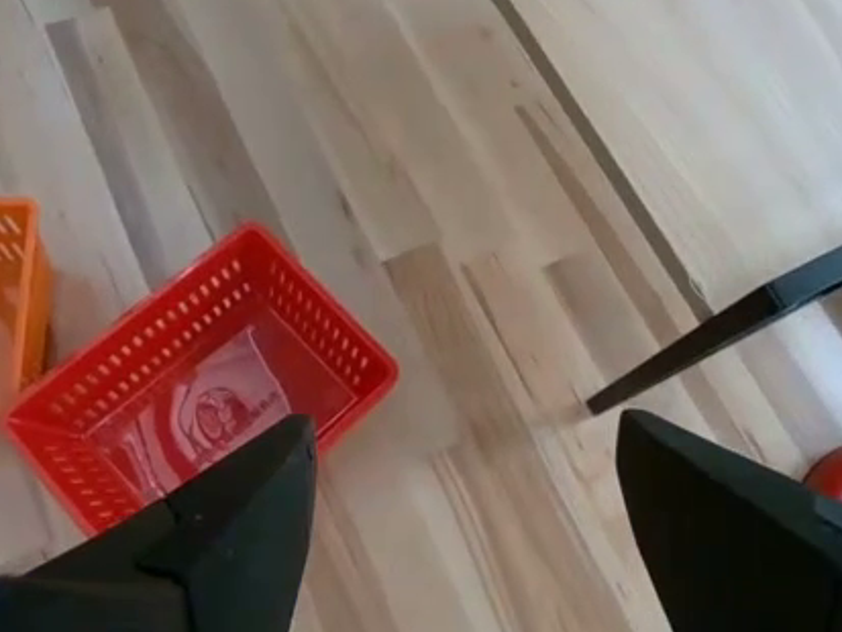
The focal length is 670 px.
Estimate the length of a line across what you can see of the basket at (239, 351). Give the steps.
Physical size ≈ 15.4 cm
Edge pixels: (64, 504), (332, 301)
Size in pixels = sqrt((332 - 64)^2 + (504 - 301)^2) = 336 px
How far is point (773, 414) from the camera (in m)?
0.410
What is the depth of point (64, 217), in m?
0.408
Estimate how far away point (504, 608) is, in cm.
35.7
